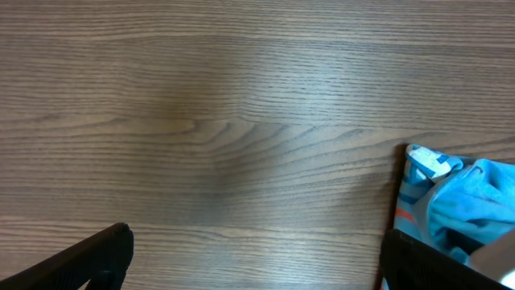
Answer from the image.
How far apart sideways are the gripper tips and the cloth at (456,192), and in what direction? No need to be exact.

Roughly 20cm to the right.

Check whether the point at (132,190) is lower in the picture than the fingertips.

No.

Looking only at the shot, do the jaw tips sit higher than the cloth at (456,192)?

No.

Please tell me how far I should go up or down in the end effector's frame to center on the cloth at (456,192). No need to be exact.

Move the gripper 8cm down.

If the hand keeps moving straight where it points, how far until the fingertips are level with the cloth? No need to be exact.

Still 14cm.

